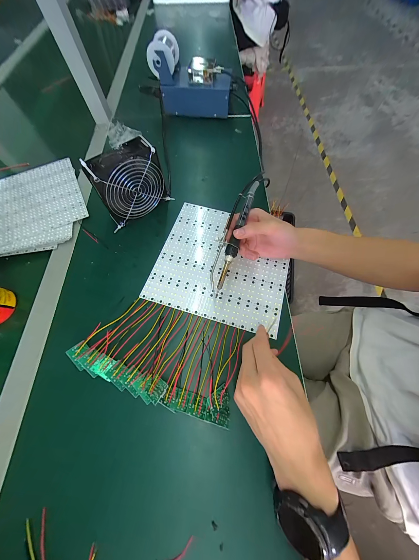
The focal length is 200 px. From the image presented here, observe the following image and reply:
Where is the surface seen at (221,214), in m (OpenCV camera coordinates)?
(0.025, -0.138, 0.423)

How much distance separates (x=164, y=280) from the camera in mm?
362

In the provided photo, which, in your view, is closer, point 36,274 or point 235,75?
point 36,274

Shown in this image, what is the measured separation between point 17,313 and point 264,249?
0.469 m

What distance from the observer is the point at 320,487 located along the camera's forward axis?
18.5cm

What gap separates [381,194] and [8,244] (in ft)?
6.787

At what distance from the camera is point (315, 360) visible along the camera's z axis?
1.414ft

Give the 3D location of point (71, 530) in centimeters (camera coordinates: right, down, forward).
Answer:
(-15.6, 28.4, 22.8)

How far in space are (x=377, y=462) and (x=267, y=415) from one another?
0.856 ft

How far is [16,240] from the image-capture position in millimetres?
389

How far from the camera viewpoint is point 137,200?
0.381 metres

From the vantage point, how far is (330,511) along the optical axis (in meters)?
0.178

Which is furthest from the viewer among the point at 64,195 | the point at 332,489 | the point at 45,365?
the point at 64,195

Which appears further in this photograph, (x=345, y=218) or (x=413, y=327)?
(x=345, y=218)

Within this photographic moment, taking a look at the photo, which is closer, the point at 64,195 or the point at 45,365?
the point at 45,365

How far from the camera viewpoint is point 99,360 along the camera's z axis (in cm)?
29.6

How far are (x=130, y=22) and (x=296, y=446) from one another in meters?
1.645

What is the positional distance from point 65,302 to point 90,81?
0.542 metres

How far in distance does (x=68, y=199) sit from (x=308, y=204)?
4.592 ft

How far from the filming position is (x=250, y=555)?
226 millimetres

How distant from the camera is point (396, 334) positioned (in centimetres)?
38.9

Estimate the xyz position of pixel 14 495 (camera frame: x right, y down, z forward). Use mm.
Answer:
(-229, 252, 235)

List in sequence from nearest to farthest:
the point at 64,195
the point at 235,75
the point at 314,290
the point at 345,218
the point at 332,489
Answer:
the point at 332,489 < the point at 64,195 < the point at 235,75 < the point at 314,290 < the point at 345,218
